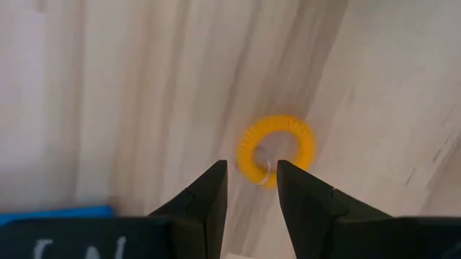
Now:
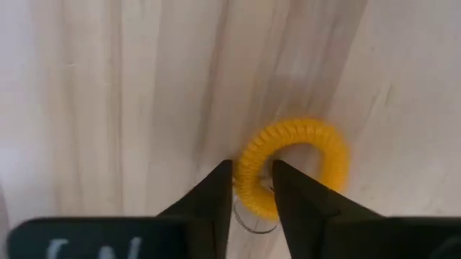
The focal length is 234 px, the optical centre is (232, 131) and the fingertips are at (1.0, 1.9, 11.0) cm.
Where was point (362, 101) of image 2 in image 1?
[333, 101]
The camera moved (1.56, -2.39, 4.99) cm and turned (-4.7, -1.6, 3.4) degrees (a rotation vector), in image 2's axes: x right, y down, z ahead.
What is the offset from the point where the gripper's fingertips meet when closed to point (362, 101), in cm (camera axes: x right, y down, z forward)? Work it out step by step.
In image 1: (333, 101)
Lens distortion: small
With the camera's turn undone = (333, 101) rotated by (4.7, 1.6, -3.4) degrees = (340, 74)
Parallax in y = 74 - 101 = -27 px
Pixels from centre = 74 - 131 = -57 px
Depth = (focal length * move down - pixels from centre * move ahead) / parallax = (234 * (-2.39) - (-57) * 4.99) / (-27) = (-559.26 - (-284.43)) / (-27) = -274.83 / (-27) = 10.2 cm
Right of the camera = (x - centre x) * depth / focal length = (362 - 232) * 10.2 / 234 = 5.7 cm
Down from the camera = (y - centre y) * depth / focal length = (101 - 131) * 10.2 / 234 = -1.3 cm
Offset = (right, down, depth) - fingertips = (5.7, -1.3, 10.2) - (1.0, 1.9, 11.0) = (4.7, -3.2, -0.8) cm
Would closing now pinch that exact spot? no
